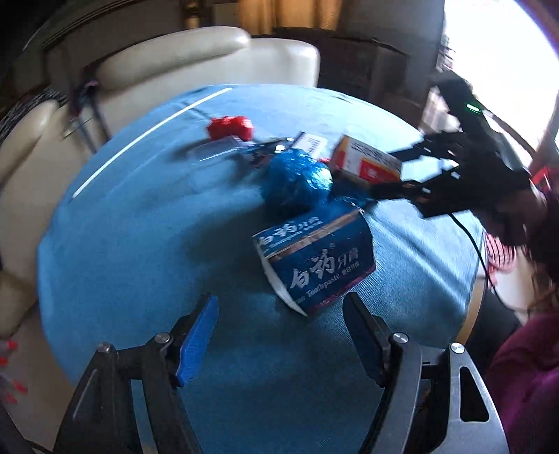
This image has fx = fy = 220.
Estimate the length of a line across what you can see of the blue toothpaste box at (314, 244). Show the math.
Actual size ≈ 7.5 cm
Edge pixels: (301, 215), (337, 296)
Apparent size = √((337 - 301)² + (296 - 215)²) = 89 px
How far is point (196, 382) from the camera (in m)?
0.135
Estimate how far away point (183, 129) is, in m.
0.385
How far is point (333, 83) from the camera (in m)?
1.713
